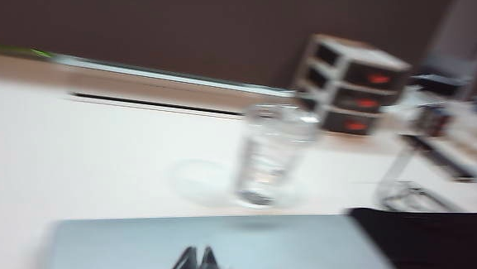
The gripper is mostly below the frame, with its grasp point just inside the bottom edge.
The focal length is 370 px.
Operator: How big is the sideways gap from the hand to the cup at (272, 154), and which way?
[a] 4.6 centimeters to the right
[b] 4.6 centimeters to the left
Robot: a
Operator: How far in front of the end effector tip, along its axis, is the cup at (272, 154)?
[a] 59.5 centimeters
[b] 27.2 centimeters
Robot: b
